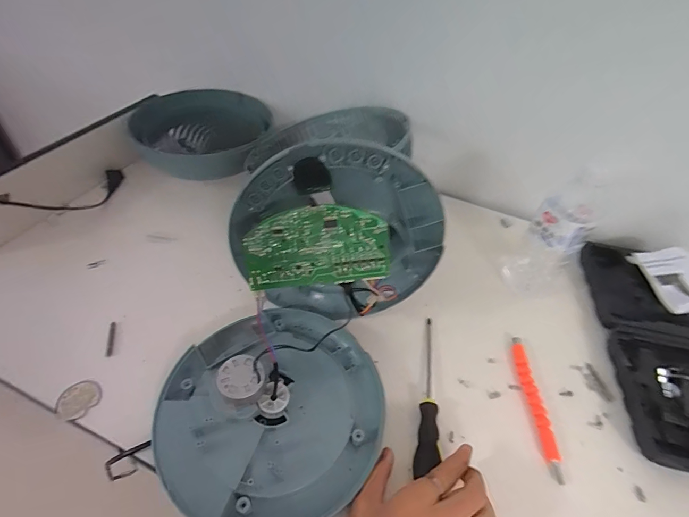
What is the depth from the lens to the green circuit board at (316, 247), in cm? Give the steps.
Opposite edges: (243, 252), (389, 239)
Physical size parallel to the image plane ≈ 14.9 cm
Size in the image = √((389 - 243)² + (252 - 239)²) = 147 px
Focal length ≈ 370 px
Distance from the camera = focal length × physical size / size in the image = 370 × 14.9 / 147 = 37.5 cm
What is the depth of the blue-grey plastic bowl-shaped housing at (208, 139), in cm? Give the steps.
Opposite edges: (127, 127), (271, 127)
Physical size parallel to the image plane ≈ 29.1 cm
Size in the image = 271 - 127 = 144 px
Distance from the camera = focal length × physical size / size in the image = 370 × 29.1 / 144 = 74.8 cm
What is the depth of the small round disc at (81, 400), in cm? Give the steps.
Opposite edges: (58, 417), (97, 382)
Physical size parallel to the image plane ≈ 6.0 cm
Size in the image = √((97 - 58)² + (417 - 382)²) = 52 px
Distance from the camera = focal length × physical size / size in the image = 370 × 6.0 / 52 = 42.7 cm
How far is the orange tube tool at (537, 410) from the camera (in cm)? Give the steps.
Opposite edges: (513, 338), (562, 484)
Physical size parallel to the image plane ≈ 18.6 cm
Size in the image = √((562 - 513)² + (484 - 338)²) = 154 px
Distance from the camera = focal length × physical size / size in the image = 370 × 18.6 / 154 = 44.7 cm
